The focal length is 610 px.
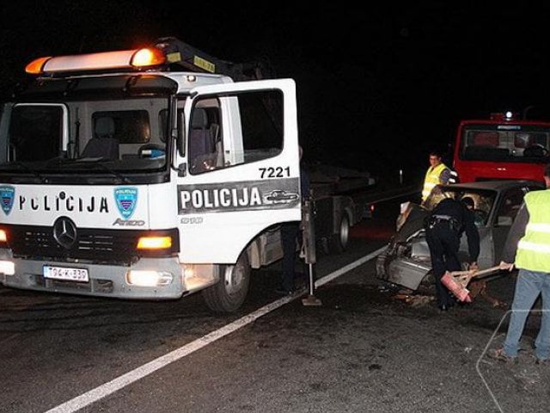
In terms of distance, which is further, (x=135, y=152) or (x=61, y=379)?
(x=135, y=152)

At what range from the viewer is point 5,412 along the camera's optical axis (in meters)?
4.20

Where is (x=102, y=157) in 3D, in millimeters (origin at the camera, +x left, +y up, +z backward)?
(1728, 496, -6151)

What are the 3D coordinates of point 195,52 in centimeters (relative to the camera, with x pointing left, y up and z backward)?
(85, 165, -654)

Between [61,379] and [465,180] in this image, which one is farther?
[465,180]

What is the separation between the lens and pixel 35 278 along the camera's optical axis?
610 cm

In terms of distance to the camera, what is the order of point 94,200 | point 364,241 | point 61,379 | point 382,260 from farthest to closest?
point 364,241, point 382,260, point 94,200, point 61,379

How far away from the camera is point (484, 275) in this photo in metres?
6.97

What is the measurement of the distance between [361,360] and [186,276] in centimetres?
183

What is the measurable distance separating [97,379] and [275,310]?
244 centimetres

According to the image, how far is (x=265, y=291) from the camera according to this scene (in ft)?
25.2

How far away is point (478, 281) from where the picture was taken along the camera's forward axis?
7.07m

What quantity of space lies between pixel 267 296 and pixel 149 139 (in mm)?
2331

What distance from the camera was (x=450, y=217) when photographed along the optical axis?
6461mm

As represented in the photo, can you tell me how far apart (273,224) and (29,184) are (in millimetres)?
2396

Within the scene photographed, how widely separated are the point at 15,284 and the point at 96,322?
88 centimetres

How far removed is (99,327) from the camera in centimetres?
617

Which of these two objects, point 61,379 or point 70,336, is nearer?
point 61,379

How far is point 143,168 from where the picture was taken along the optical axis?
220 inches

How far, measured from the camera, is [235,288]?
21.7 feet

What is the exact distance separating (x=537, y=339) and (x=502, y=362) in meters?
0.37

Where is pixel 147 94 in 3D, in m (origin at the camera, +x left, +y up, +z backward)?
(1.17, 1.03, -5.62)

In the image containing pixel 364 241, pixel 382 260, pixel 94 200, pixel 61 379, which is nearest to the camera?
pixel 61 379
